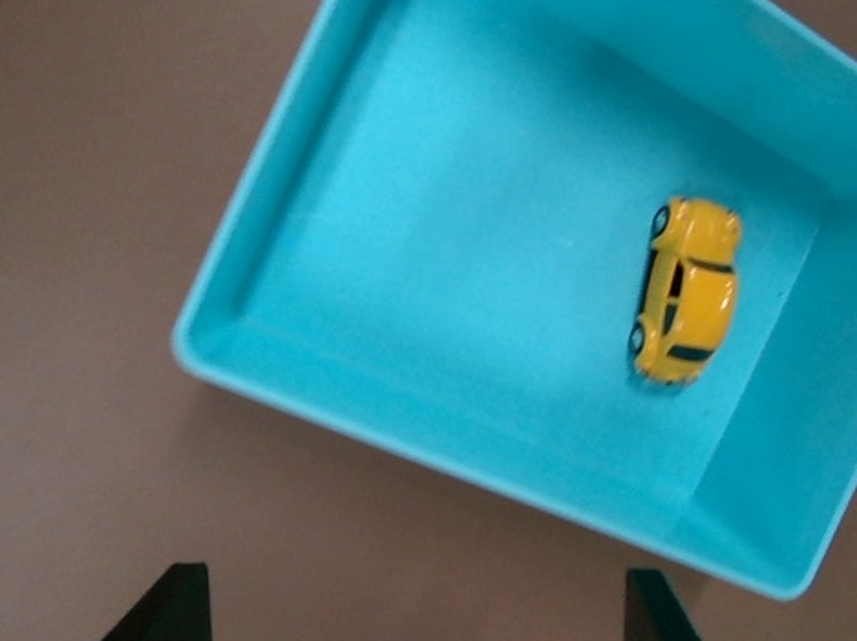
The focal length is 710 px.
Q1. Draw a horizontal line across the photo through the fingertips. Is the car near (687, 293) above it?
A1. Yes.

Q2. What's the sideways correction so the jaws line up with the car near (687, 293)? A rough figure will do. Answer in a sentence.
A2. My estimate is 0.13 m to the right.

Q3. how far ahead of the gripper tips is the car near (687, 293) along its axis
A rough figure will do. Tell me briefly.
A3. Something like 0.23 m.

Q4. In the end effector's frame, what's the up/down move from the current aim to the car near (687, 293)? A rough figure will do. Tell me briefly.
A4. 0.05 m up relative to the gripper axis.

